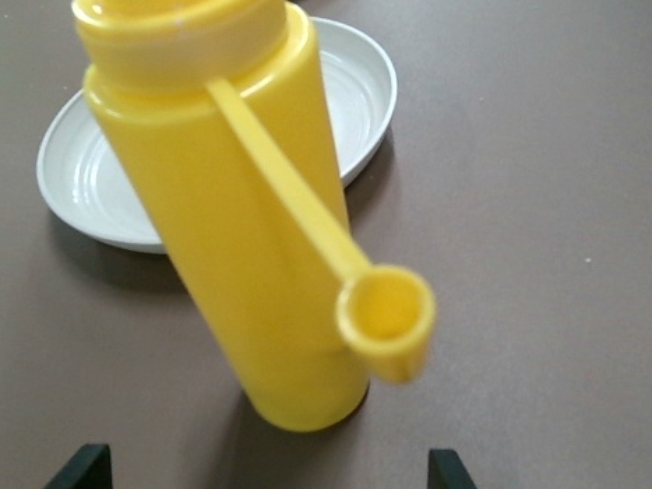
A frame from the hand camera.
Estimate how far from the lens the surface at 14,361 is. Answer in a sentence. The surface at 14,361 sits 0.231 metres from the camera.
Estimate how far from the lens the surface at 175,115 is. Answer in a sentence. The surface at 175,115 sits 0.091 metres from the camera.
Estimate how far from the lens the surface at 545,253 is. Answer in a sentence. The surface at 545,253 sits 0.227 metres from the camera.
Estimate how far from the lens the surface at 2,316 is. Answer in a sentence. The surface at 2,316 sits 0.251 metres from the camera.
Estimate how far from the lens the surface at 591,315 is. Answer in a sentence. The surface at 591,315 sits 0.205 metres from the camera.
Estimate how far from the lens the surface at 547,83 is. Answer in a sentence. The surface at 547,83 sits 0.303 metres from the camera.
